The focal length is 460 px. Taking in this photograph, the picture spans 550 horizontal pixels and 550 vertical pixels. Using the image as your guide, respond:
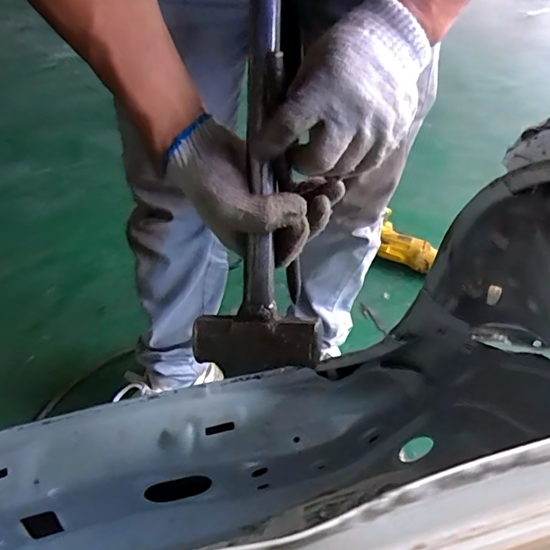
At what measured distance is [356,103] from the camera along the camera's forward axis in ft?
1.051

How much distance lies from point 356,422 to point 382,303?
0.594 m

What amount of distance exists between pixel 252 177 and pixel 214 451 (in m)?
0.263

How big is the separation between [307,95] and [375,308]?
0.756 metres

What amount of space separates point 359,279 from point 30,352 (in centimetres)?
68.3

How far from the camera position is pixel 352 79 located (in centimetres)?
31.8

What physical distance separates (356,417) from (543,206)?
0.886 ft

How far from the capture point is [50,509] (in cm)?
46.7

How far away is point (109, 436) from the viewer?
0.483 meters

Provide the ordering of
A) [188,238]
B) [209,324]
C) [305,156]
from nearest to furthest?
[305,156] < [209,324] < [188,238]

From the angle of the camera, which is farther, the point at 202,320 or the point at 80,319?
the point at 80,319

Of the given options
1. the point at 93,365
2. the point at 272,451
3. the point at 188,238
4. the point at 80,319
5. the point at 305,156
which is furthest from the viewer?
the point at 80,319

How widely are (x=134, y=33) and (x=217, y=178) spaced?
0.431 ft

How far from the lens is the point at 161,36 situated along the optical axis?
389 millimetres

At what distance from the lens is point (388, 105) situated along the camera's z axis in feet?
1.091

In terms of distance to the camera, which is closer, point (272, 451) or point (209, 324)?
point (209, 324)

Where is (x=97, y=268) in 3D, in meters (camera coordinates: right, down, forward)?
(-0.425, -0.016, 1.178)

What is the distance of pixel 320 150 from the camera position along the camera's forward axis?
340mm

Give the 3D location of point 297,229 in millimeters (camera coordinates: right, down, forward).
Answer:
(19, -37, 387)

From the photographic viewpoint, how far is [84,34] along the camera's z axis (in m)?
0.364

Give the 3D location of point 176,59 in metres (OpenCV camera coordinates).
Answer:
(-0.081, -0.179, 0.396)

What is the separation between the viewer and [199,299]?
2.470ft
